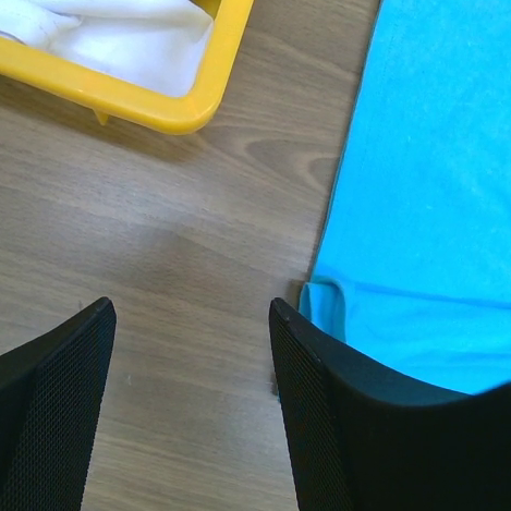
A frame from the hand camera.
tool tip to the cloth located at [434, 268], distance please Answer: About 6.4 inches.
